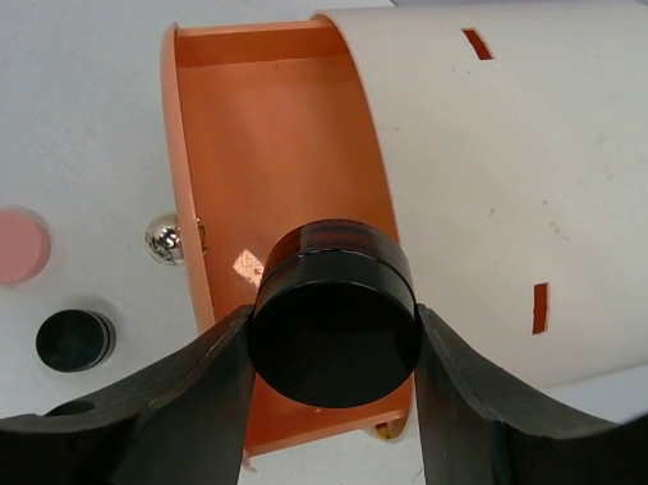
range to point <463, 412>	7.8 cm.
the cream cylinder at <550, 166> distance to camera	19.3 cm.
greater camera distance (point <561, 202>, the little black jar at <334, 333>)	Point <561, 202>.
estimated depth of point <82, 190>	41.6 cm.
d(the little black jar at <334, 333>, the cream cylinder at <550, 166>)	11.9 cm.
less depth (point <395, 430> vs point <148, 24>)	Point <395, 430>.
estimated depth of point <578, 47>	21.4 cm.
